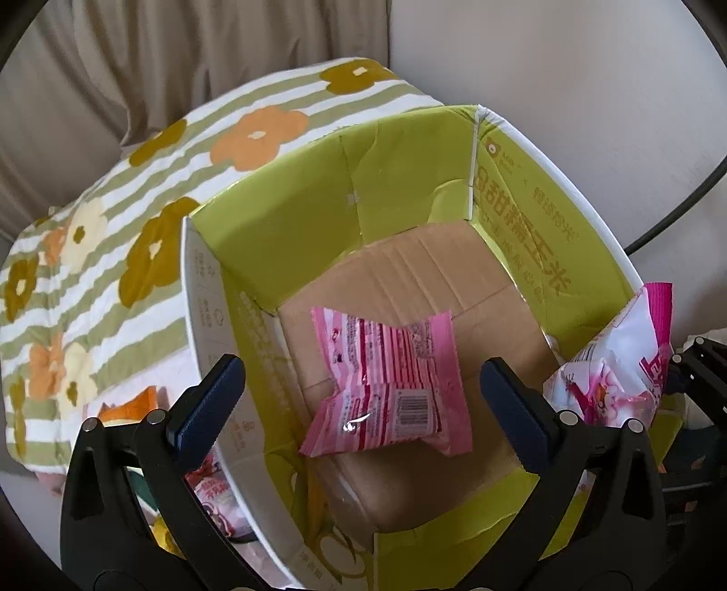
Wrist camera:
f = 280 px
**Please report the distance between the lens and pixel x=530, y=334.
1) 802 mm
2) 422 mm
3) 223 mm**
3) 223 mm

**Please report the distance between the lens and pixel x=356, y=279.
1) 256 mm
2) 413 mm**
1) 256 mm

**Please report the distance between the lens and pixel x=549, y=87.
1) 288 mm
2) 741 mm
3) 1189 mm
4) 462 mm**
4) 462 mm

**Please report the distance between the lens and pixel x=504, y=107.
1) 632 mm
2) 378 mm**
1) 632 mm

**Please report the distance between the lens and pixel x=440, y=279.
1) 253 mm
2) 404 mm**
1) 253 mm

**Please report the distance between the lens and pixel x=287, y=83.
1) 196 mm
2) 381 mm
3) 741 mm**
3) 741 mm

